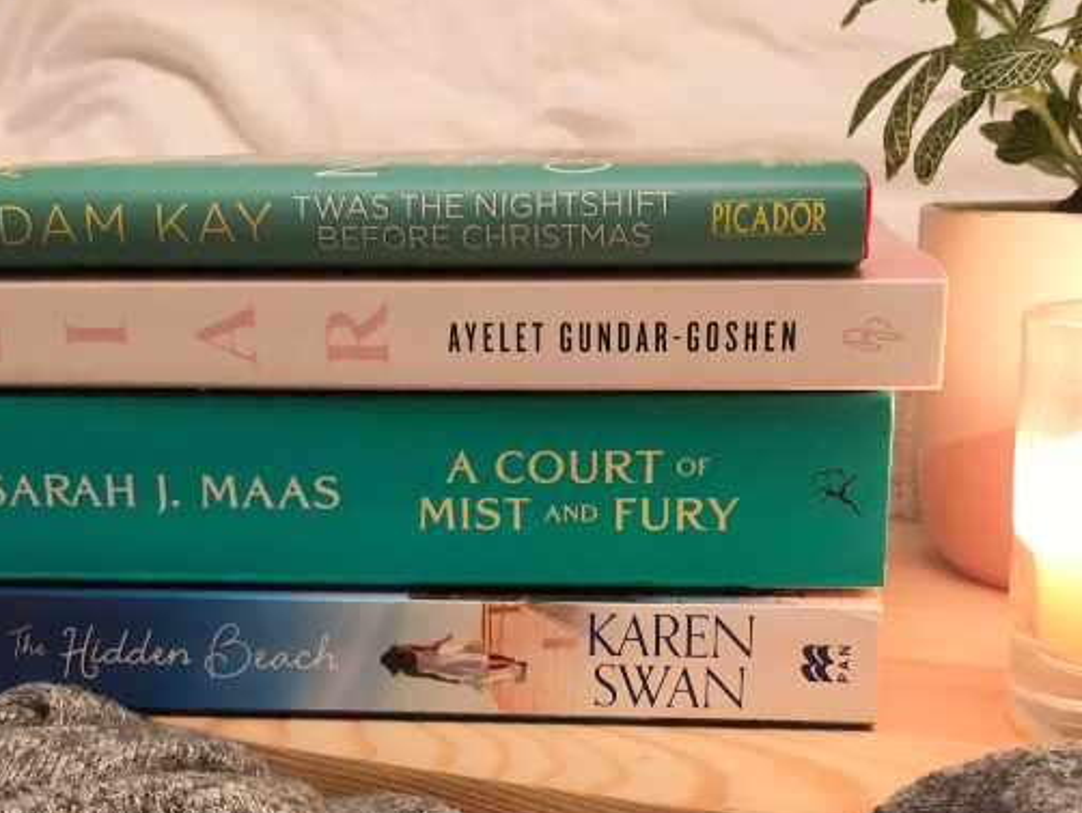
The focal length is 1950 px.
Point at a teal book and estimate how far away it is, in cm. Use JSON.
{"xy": [419, 488], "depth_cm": 40.8}
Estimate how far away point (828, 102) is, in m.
0.621
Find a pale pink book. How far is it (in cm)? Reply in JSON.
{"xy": [421, 326], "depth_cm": 39.4}
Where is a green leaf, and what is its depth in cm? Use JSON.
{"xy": [912, 108], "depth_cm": 46.5}
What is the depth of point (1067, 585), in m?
0.399
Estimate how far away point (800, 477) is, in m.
0.402
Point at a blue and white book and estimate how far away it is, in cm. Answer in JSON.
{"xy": [432, 650], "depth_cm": 41.6}
